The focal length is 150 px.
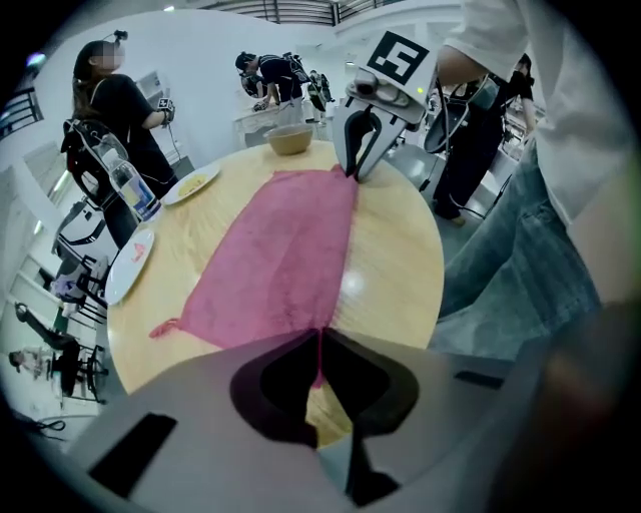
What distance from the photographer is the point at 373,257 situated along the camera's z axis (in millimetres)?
144

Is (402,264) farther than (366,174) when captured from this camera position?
No

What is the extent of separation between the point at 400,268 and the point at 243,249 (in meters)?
0.166

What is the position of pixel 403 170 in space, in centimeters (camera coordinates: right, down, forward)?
(121.2, -121.9, 184.3)

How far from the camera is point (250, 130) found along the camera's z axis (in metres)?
1.636

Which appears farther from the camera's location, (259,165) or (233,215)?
(259,165)

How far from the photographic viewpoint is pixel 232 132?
1.743 metres

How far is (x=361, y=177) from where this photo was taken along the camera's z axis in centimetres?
20.1

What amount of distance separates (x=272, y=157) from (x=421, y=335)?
39.7 centimetres

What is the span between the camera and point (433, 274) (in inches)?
5.09

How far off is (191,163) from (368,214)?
2.510 meters

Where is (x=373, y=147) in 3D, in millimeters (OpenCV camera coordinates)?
(72, -144, 171)

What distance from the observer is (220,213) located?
0.660 feet

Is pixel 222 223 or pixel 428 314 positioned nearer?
pixel 428 314

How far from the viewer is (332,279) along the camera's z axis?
0.441 ft

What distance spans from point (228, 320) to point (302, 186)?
0.199 metres

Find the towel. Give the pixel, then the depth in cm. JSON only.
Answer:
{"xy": [280, 254], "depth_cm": 15.2}

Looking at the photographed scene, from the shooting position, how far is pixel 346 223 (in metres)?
0.169
